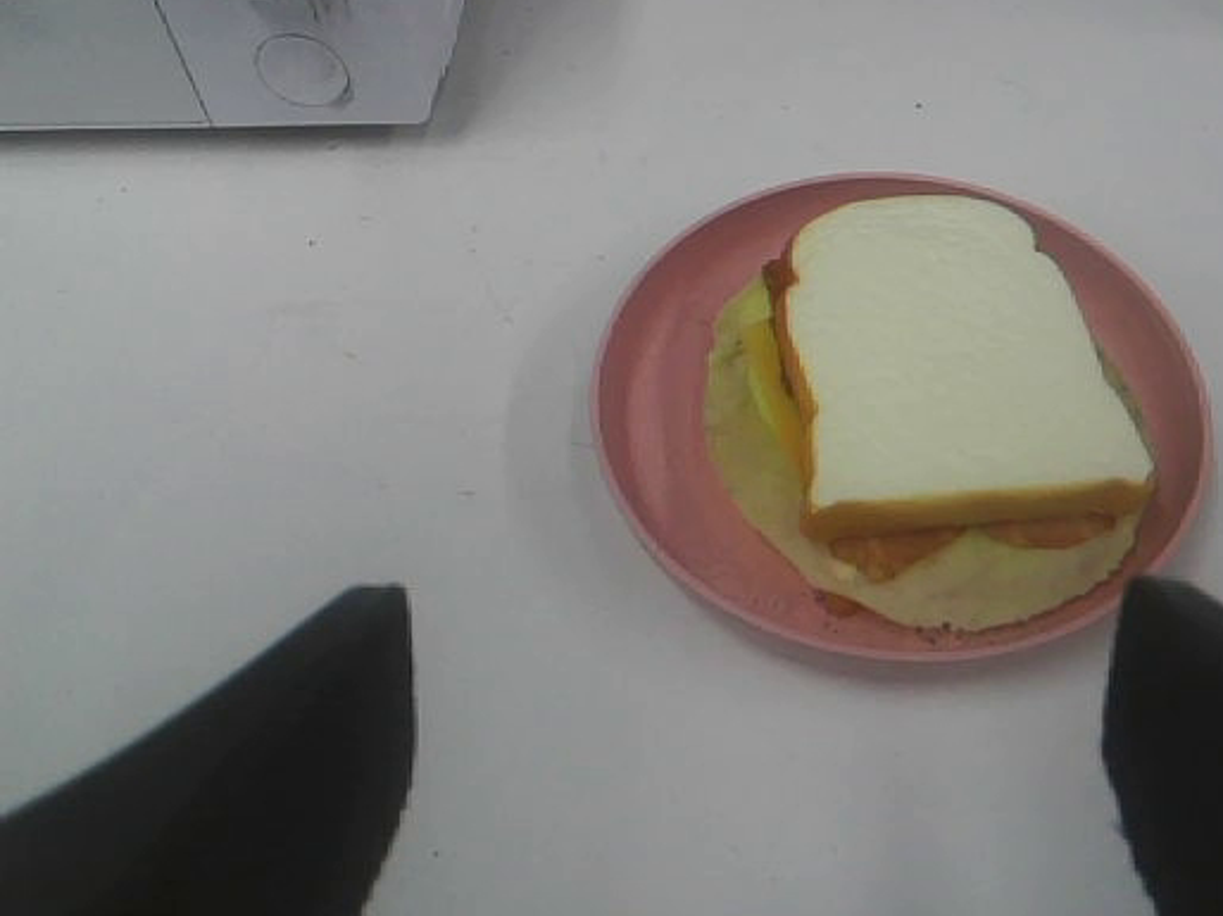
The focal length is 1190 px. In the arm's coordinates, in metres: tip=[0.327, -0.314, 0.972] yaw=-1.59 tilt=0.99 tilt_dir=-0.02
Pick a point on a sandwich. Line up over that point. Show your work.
Sandwich: pixel (952, 369)
Going straight down, the gripper lands: below the image
Offset right in the image ≈ 0.068 m
Offset up in the image ≈ 0.176 m
Image right, in the arm's axes = (cos(yaw), sin(yaw)) = (cos(-1.59), sin(-1.59)) = (-0.019, -1.000)
Image up, in the arm's axes = (-sin(yaw), cos(yaw)) = (1.000, -0.019)
Move = offset right × image right + offset up × image up = 0.068 × (-0.019, -1.000) + 0.176 × (1.000, -0.019) = (0.175, -0.071) m
Target = tip + move = (0.327, -0.314) + (0.175, -0.071) = (0.502, -0.385) m
Length of the move = √(0.175² + (-0.071)²) = 0.189 m
Lined up already (within 0.02 m)? 0.189 ≥ 0.02, so no
